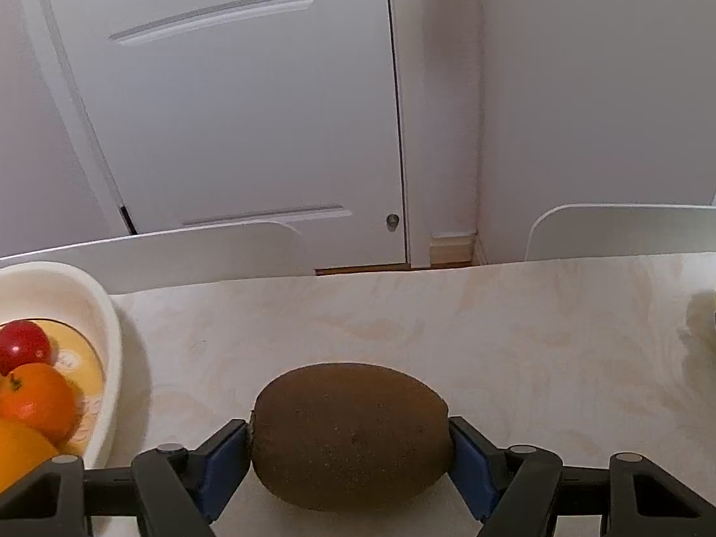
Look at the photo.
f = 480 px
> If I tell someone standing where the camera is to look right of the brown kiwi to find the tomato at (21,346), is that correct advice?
no
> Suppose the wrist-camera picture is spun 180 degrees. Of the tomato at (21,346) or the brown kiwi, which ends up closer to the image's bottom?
the tomato
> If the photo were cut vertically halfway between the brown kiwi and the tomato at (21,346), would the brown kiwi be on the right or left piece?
right
